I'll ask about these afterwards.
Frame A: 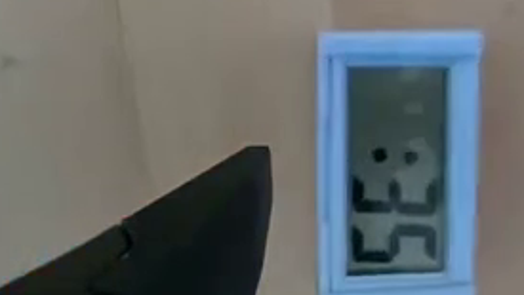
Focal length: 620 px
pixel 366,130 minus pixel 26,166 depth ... -0.021 m
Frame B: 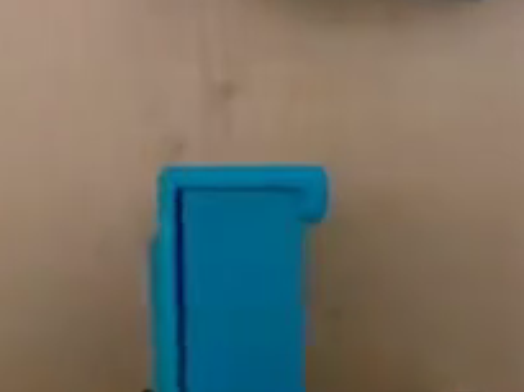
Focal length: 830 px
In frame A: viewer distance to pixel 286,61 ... 0.143 m
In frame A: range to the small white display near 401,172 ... 0.134 m
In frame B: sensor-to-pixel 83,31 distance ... 0.114 m
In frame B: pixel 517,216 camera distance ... 0.114 m
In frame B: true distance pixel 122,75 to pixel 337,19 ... 0.030 m
